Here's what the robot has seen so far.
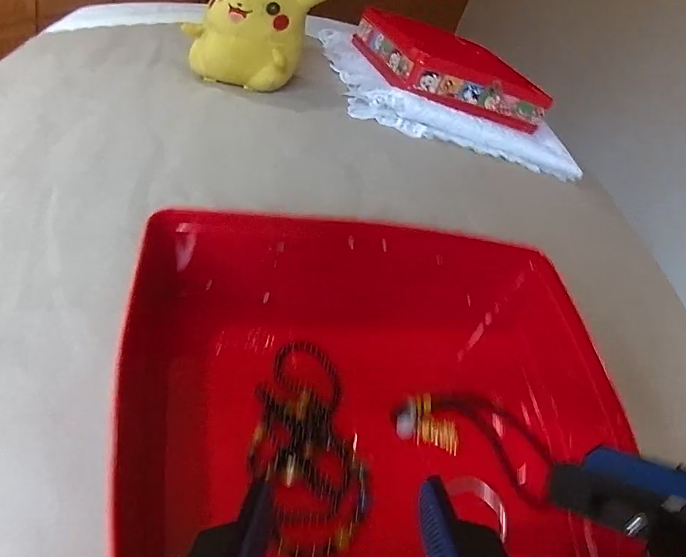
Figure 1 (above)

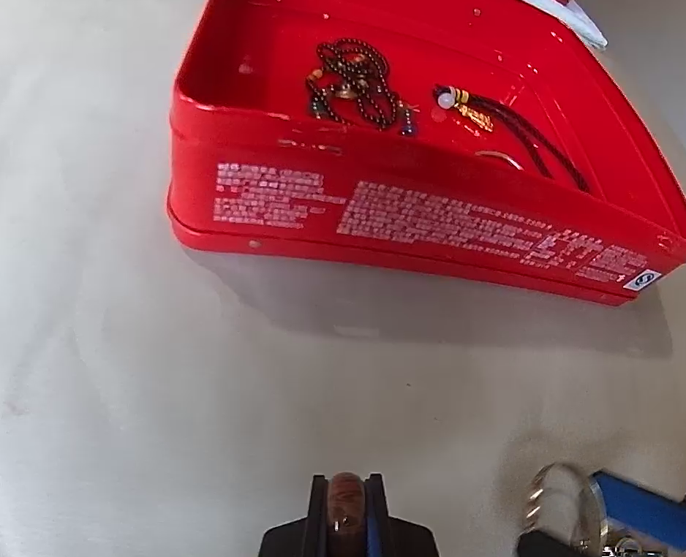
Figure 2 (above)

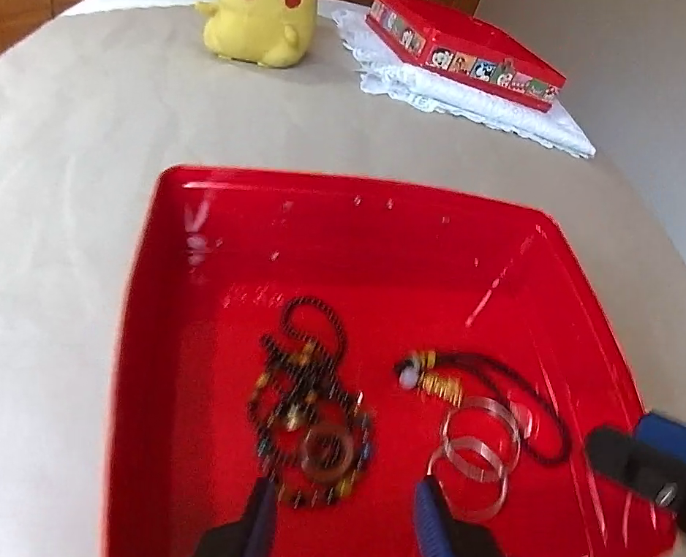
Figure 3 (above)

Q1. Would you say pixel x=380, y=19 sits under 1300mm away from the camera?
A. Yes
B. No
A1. A

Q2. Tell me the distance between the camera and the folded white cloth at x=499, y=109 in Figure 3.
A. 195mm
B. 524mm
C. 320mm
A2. B

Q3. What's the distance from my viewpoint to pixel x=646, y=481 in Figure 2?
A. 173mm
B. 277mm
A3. A

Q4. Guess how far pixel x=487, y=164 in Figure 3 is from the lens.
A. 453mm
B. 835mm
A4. A

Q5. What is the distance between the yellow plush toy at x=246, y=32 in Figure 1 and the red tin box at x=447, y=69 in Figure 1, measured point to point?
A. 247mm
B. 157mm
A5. A

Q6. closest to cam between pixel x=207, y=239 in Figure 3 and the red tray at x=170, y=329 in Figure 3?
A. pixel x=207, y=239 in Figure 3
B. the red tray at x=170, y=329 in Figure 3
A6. B

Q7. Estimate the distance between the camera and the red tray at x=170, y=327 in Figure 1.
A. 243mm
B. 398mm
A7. A

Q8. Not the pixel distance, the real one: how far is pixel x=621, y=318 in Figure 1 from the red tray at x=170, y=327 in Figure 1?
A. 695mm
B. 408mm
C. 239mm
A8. B

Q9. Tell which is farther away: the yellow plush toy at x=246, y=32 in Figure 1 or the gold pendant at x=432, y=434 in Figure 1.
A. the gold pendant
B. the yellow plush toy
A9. B

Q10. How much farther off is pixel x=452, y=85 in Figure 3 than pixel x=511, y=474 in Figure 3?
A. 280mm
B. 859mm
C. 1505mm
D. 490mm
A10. A

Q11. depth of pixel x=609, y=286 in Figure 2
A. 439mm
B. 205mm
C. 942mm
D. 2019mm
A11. B

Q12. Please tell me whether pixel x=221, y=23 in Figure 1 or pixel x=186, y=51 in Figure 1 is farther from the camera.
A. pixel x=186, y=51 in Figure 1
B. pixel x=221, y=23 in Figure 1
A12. A

